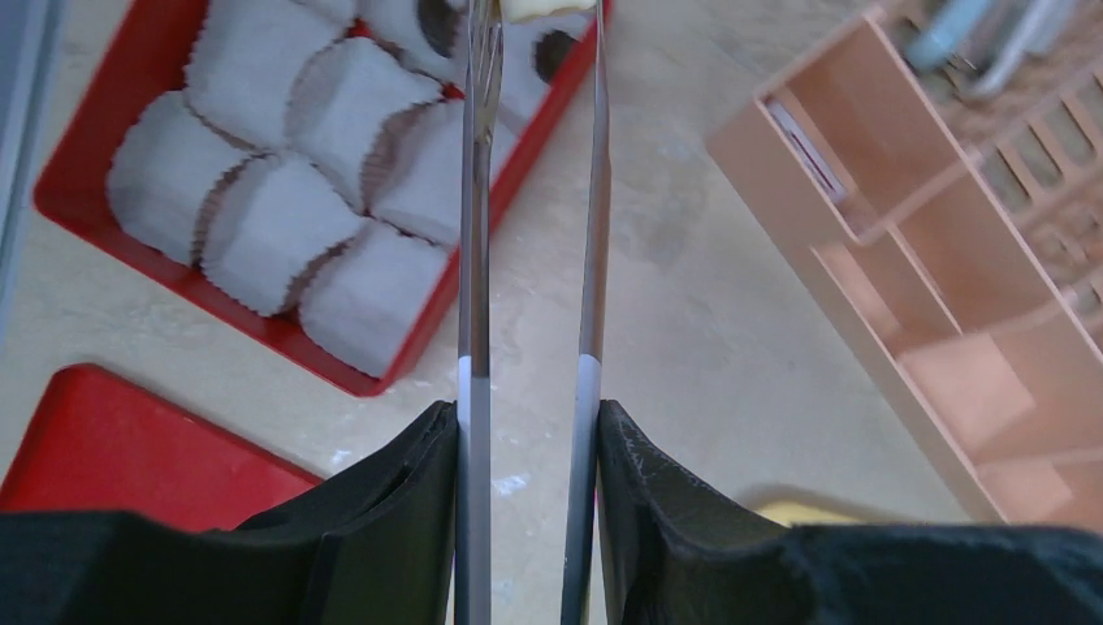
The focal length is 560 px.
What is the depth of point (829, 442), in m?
0.35
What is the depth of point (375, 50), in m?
0.32
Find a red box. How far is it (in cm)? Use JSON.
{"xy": [143, 64], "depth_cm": 29.2}
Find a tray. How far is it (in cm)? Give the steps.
Pixel: (120, 452)
Edge pixels: (25, 435), (292, 463)
Size in pixels = √((292 − 25)² + (463 − 435)²) = 268 px
Real size ≈ 16.3 cm
Depth = focal length × real size ÷ size in pixels = 560 × 16.3 ÷ 268 = 34.1 cm
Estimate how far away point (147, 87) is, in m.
0.30
